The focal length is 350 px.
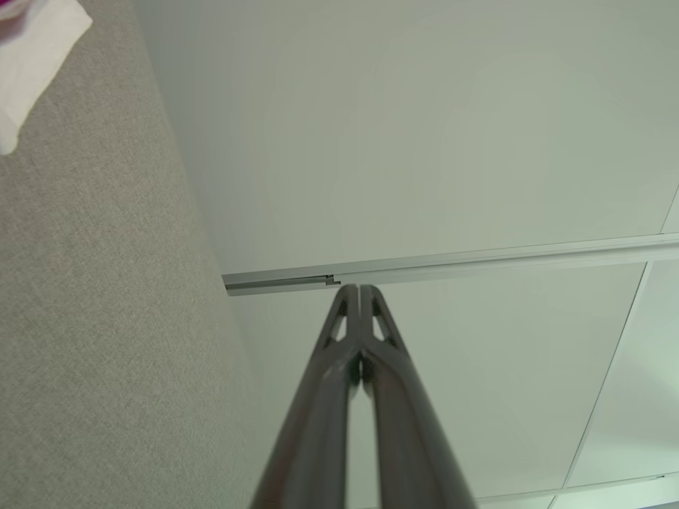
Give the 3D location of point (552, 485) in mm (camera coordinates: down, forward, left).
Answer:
(804, 1082, -739)

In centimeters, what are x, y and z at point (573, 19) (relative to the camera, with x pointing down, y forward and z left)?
(-39.4, 54.4, -39.0)

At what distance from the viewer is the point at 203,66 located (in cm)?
57.9

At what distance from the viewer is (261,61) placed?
578 millimetres

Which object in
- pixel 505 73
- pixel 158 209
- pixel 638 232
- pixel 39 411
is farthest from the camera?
pixel 638 232

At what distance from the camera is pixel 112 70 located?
0.270 meters

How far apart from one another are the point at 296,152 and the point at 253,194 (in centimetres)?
11.6

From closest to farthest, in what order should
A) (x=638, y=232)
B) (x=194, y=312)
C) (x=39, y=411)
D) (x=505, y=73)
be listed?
1. (x=39, y=411)
2. (x=194, y=312)
3. (x=505, y=73)
4. (x=638, y=232)

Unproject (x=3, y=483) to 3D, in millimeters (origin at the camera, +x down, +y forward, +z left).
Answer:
(97, 143, 144)

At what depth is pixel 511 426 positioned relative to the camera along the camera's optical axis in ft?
3.145

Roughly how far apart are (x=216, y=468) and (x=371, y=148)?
0.544 metres

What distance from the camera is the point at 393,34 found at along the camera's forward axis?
56.5 cm

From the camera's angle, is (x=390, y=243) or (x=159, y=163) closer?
(x=159, y=163)

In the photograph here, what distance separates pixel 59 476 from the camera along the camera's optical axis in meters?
0.169

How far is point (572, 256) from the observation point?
720 mm

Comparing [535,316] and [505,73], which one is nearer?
[505,73]

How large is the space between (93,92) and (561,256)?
82.2 cm

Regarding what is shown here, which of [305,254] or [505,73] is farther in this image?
[305,254]

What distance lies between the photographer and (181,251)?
0.341 metres

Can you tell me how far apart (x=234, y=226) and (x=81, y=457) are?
1.807 ft

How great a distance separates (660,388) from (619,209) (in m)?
0.624

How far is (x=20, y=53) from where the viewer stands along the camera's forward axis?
0.185 metres

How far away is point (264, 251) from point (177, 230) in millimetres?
397
